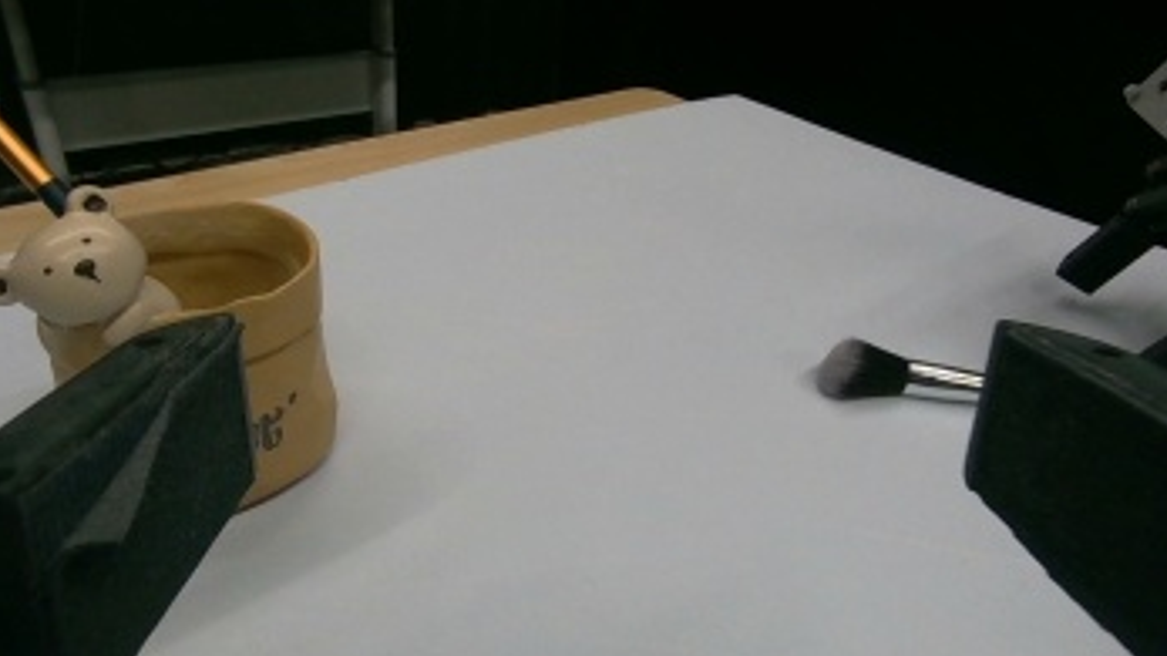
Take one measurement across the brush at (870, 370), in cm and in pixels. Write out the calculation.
Real size ≈ 6.2 cm
Opposite edges: (818, 370), (960, 370)
Size in the image = 960 - 818 = 142 px
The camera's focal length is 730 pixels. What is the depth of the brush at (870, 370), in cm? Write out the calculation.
Depth = focal length * real size / size in the image = 730 * 6.2 / 142 = 31.9 cm
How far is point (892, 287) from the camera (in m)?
0.396
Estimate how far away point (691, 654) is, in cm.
20.5
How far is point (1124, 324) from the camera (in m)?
0.385
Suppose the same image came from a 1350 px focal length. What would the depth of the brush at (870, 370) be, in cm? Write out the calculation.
Depth = focal length * real size / size in the image = 1350 * 6.2 / 142 = 58.9 cm
